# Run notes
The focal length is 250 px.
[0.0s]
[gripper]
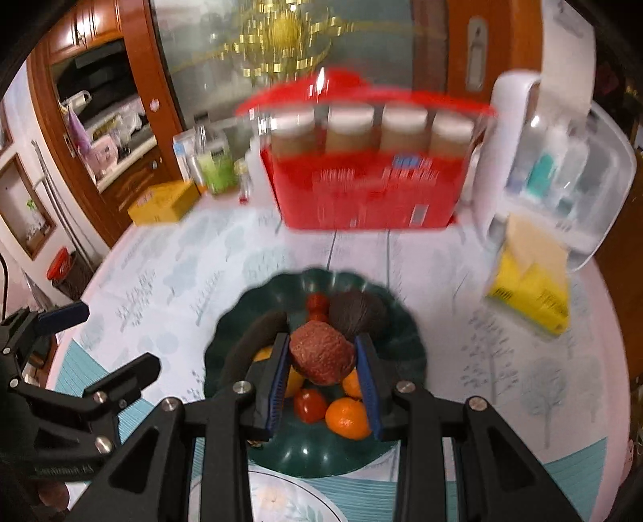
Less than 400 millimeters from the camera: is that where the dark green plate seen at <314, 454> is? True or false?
True
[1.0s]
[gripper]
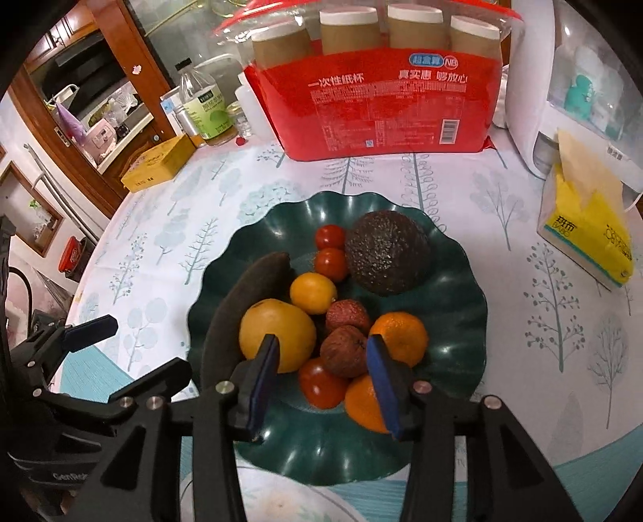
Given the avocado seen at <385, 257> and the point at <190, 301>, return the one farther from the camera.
The point at <190, 301>
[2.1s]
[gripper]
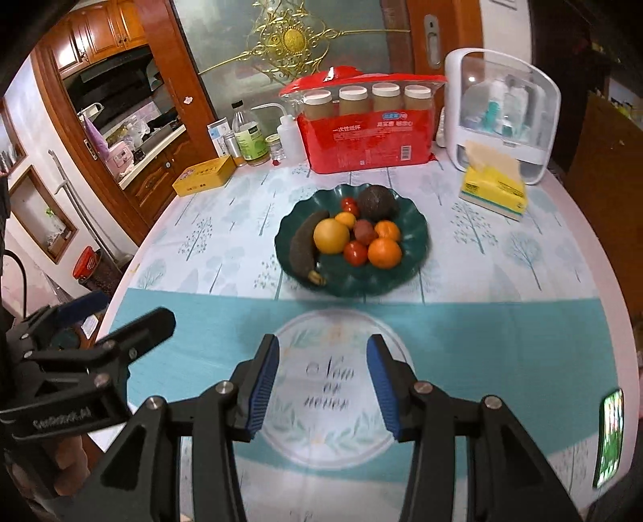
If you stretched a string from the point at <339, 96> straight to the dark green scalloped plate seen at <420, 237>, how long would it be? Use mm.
308 millimeters
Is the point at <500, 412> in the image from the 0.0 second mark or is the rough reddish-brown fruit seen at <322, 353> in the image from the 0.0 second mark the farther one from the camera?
The point at <500, 412> in the image from the 0.0 second mark
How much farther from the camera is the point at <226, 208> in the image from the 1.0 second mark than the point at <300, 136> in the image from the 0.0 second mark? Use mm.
44 millimeters
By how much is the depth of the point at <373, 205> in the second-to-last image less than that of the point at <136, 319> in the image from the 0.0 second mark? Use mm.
105 millimeters
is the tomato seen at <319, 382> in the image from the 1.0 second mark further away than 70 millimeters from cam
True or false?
True
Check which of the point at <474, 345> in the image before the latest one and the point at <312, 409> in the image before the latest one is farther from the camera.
The point at <312, 409> in the image before the latest one
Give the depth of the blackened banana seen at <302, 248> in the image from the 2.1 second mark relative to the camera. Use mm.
355 millimeters
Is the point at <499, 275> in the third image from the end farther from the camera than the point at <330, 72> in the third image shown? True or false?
False
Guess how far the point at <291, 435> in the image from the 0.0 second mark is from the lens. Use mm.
207 millimeters
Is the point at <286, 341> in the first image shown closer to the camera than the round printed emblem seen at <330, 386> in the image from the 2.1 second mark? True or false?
True
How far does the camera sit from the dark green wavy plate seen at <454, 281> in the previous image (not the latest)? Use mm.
166 millimeters
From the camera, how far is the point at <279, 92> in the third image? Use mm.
545 millimeters
